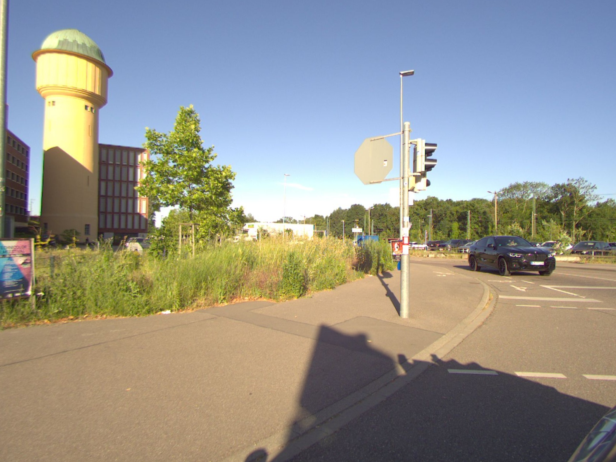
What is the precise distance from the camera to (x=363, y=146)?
25.2 feet

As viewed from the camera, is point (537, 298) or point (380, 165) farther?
point (537, 298)

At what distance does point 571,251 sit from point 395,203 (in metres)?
20.7

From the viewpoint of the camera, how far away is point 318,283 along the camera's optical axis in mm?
9509

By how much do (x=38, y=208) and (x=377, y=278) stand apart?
74.3 meters

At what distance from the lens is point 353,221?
2084 inches

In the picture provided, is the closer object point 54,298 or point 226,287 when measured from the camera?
point 54,298

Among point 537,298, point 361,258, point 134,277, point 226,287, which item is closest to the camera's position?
point 134,277

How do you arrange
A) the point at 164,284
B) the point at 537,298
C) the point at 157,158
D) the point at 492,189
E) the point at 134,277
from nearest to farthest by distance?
the point at 164,284 < the point at 134,277 < the point at 537,298 < the point at 157,158 < the point at 492,189

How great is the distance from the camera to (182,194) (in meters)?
15.8

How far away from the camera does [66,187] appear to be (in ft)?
218

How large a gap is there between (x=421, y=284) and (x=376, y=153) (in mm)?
4728

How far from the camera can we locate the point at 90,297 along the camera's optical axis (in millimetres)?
6316

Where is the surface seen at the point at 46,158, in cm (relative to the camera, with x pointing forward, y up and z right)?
(6631, 1212, -4529)

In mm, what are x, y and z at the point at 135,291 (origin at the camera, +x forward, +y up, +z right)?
(7840, -1179, -3526)

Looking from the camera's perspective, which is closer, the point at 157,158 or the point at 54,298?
the point at 54,298

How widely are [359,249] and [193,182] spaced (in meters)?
8.14

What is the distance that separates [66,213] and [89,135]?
14.2m

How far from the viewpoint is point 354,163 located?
7.71m

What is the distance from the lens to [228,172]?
15.5m

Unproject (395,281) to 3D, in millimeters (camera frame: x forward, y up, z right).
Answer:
(11031, -1399, 2501)

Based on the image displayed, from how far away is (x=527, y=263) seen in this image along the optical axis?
50.8ft

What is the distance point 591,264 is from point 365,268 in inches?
699
